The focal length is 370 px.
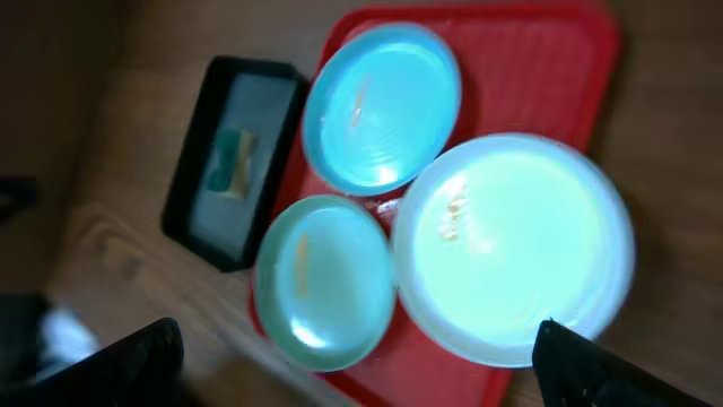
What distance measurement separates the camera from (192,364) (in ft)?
1.657

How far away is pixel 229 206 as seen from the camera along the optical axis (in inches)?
19.95

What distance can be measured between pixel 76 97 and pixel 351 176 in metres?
0.685

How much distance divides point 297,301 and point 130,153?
471 millimetres

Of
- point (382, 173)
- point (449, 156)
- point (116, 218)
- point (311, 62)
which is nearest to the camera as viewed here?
point (449, 156)

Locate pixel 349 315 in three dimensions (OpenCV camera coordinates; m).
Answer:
(-0.009, 0.120, 0.386)

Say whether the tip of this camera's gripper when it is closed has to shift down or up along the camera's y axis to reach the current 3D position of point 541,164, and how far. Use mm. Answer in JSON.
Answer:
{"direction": "up", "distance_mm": 66}

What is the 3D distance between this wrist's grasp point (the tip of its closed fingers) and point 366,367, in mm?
307

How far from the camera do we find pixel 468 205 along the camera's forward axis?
13.32 inches

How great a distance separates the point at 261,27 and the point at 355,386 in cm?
49.1

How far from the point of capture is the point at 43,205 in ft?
2.423

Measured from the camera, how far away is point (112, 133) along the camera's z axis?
2.345 ft

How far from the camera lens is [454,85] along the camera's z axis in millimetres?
354

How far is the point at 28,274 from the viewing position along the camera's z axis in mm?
748

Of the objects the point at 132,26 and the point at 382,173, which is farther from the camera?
the point at 132,26

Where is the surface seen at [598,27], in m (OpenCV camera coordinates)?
(0.200, -0.145, 0.303)

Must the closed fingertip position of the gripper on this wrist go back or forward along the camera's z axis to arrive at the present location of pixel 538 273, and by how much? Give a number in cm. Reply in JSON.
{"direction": "forward", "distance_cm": 20.4}

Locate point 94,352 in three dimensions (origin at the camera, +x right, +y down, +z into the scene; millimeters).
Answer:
(-463, 263, 636)

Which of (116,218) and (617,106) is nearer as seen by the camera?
(617,106)

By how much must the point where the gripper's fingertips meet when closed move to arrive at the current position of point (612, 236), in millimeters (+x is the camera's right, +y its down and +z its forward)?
(184, -10, 168)

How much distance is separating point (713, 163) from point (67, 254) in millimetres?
983

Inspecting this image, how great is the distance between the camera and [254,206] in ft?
1.582

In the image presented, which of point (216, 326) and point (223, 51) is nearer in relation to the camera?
point (216, 326)

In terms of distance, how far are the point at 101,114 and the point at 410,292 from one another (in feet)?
2.472

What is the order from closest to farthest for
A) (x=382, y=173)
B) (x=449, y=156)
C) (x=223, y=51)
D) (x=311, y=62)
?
(x=449, y=156), (x=382, y=173), (x=311, y=62), (x=223, y=51)

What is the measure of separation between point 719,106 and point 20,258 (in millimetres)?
1067

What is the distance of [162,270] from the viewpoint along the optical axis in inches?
22.40
